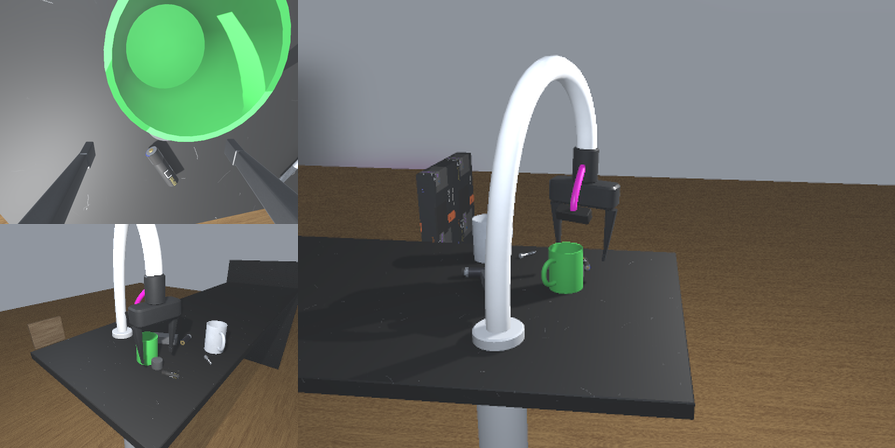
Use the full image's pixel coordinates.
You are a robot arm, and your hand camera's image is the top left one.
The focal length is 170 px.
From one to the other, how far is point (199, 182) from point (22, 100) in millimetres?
210

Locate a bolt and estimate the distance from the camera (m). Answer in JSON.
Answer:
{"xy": [297, 164], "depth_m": 0.198}

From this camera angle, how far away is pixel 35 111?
0.162m

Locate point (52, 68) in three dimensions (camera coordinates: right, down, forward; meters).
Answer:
(-0.084, -0.038, 0.148)

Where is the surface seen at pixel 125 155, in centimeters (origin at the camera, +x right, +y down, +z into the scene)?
(-2.6, 4.7, 18.8)

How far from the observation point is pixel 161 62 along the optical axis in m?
0.148

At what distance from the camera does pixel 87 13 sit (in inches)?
5.26

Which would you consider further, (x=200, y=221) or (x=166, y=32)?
(x=200, y=221)

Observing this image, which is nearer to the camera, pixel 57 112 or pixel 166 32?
pixel 166 32

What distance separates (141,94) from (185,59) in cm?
6.1

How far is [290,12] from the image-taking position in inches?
5.61

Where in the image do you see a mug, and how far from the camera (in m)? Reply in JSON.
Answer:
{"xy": [194, 62], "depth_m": 0.150}

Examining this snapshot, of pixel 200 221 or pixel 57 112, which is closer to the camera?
pixel 57 112

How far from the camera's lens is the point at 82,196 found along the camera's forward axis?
208 mm

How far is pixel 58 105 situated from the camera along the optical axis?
0.530 ft

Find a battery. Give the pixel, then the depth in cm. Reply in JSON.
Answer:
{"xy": [162, 166], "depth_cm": 17.9}

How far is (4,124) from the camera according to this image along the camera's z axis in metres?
0.166

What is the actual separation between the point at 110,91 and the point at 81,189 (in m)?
0.127

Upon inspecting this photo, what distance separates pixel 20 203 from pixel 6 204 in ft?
0.055

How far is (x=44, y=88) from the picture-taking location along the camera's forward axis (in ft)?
0.506
